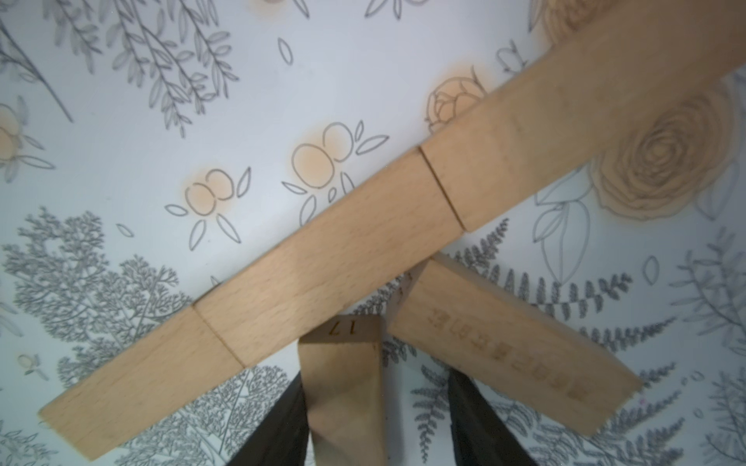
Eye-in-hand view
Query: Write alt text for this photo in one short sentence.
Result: A dark gripper reaches toward wooden blocks on a white surface printed with flowers and leaves, beside a diagonal row of three blocks.
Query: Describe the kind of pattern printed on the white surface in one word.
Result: Floral
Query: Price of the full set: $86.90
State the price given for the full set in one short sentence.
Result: The full set costs $86.90.
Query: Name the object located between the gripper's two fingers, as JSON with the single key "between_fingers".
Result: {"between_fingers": "wooden block"}
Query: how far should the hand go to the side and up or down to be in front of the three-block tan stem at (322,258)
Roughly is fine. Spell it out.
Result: left two centimetres, up five centimetres
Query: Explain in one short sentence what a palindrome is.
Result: A palindrome is a word or phrase that reads the same forwards and backwards.
